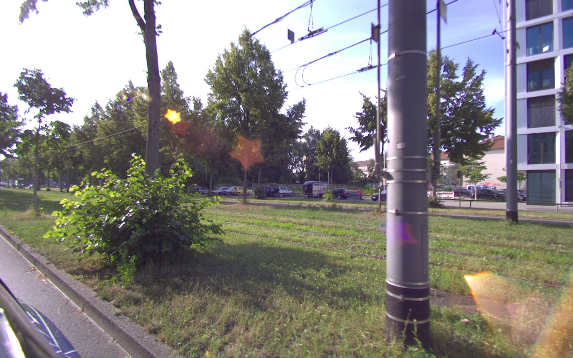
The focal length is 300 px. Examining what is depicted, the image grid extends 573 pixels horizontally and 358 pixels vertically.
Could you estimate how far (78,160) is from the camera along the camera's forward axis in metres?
46.2

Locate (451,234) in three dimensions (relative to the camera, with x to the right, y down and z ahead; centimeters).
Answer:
(499, 162, 879)

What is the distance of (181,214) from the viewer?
5898 millimetres

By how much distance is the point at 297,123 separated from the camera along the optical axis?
19.3m

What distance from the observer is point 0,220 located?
11.3 meters

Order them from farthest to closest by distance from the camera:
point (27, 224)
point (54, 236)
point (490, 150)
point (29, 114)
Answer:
point (490, 150) → point (29, 114) → point (27, 224) → point (54, 236)

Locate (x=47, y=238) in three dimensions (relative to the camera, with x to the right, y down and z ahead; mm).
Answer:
(-5761, 1447, 7296)

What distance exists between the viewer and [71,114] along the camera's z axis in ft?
42.4

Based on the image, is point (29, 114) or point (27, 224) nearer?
point (27, 224)

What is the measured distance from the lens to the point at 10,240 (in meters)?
7.41

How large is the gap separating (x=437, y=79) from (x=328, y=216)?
12.0m

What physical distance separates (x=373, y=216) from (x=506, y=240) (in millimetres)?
5888

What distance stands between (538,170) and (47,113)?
37320 mm

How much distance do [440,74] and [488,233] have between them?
8582mm

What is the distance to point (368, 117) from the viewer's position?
13451mm

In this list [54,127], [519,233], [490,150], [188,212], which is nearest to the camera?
[188,212]

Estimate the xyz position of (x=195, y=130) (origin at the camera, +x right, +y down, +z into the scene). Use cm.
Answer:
(-754, -397, 2579)

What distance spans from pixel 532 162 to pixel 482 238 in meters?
27.8

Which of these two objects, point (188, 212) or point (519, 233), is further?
point (519, 233)

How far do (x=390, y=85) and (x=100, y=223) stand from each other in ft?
37.0

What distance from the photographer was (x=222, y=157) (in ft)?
133

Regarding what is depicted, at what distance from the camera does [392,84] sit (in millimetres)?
2458

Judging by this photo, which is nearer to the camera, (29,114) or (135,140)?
(29,114)
